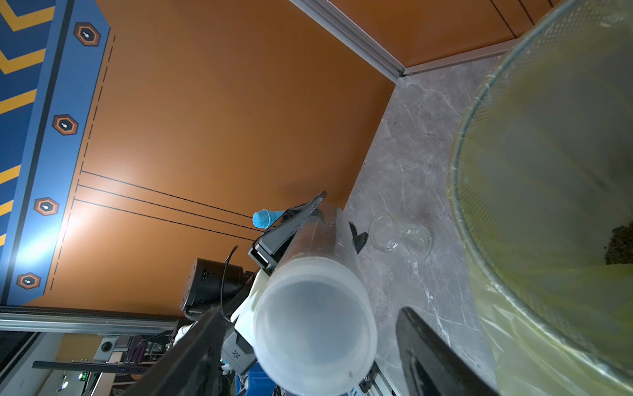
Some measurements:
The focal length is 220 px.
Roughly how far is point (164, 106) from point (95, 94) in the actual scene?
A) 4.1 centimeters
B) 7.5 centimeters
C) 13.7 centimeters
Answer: C)
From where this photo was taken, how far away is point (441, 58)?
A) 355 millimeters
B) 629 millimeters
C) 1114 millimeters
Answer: B)
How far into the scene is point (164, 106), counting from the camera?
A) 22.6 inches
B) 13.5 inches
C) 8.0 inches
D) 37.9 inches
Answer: A)
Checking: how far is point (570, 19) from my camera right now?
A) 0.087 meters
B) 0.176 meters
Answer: B)
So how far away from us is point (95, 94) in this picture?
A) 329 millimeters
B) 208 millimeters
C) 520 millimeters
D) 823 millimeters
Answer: C)
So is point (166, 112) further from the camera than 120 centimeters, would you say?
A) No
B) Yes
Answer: A)
